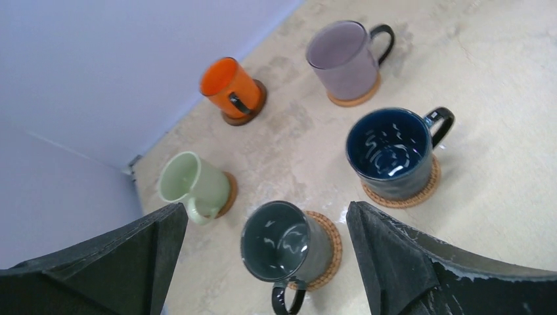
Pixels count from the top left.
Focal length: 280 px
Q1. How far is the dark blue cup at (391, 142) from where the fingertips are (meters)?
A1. 0.260 m.

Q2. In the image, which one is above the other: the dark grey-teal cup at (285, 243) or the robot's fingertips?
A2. The robot's fingertips appear above the dark grey-teal cup at (285, 243) in the image.

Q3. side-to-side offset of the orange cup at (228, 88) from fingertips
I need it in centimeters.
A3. It's 8.5 cm left.

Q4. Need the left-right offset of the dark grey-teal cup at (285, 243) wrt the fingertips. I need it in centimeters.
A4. From here, 1.1 cm right.

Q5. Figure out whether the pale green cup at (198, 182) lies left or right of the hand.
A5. Left.

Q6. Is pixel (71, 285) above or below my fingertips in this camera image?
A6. Pixel (71, 285) appears below the fingertips in the camera image.

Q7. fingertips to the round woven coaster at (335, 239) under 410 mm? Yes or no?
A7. Yes

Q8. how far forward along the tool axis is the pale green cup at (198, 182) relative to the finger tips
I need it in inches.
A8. Around 7.1 in forward.

